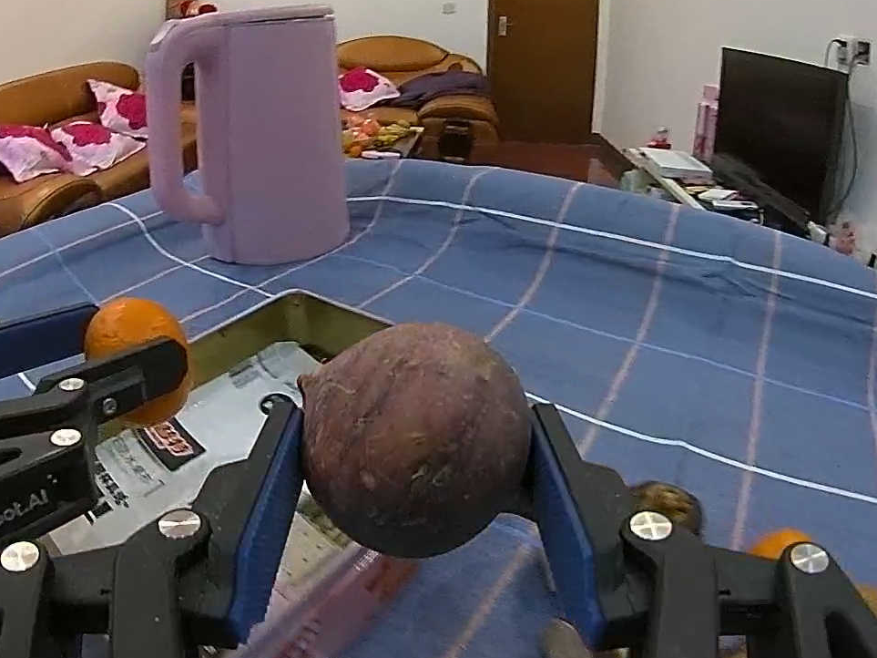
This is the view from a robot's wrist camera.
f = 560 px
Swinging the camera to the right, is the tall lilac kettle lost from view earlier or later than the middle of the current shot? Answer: Earlier.
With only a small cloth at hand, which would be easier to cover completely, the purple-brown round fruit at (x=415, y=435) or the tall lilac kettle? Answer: The purple-brown round fruit.
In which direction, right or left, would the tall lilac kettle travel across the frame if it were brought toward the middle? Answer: Right.
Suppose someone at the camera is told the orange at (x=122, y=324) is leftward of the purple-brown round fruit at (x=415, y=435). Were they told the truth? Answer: Yes.
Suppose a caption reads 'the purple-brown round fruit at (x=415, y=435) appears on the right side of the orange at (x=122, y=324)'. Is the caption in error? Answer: No.
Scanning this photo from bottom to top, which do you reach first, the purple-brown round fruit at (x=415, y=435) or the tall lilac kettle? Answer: The purple-brown round fruit.
